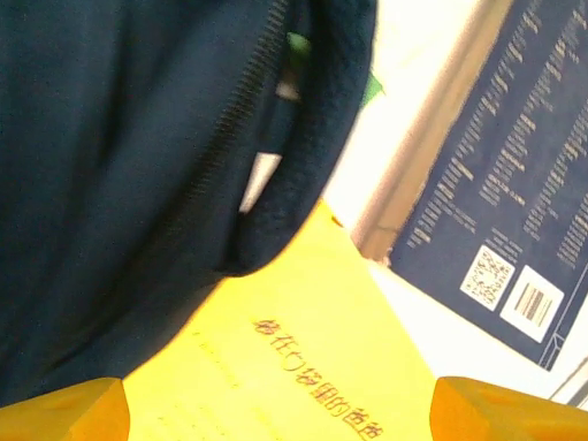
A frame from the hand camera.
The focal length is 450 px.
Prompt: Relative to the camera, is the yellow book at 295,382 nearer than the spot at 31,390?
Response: no

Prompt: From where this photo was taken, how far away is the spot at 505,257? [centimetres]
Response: approximately 22.8 centimetres

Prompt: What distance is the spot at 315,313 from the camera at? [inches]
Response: approximately 7.4 inches

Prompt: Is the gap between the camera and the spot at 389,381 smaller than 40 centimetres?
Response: yes

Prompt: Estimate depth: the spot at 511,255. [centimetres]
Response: approximately 22.9 centimetres

